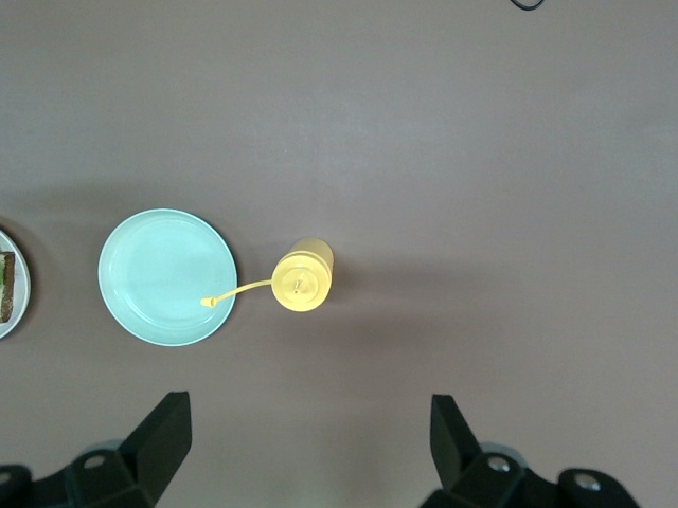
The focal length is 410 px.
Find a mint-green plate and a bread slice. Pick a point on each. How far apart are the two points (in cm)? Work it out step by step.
Mint-green plate: at (163, 259), depth ≈ 59.1 cm
Bread slice: at (5, 256), depth ≈ 58.9 cm
Gap in the image plane ≈ 23.0 cm
Depth gap = 59.1 - 58.9 = 0.2 cm
Distance = √(gap in the image plane² + depth gap²) = √(23.0² + 0.2²) = 23.0 cm
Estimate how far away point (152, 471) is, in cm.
12.0
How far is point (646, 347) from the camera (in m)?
0.603
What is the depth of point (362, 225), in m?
0.584
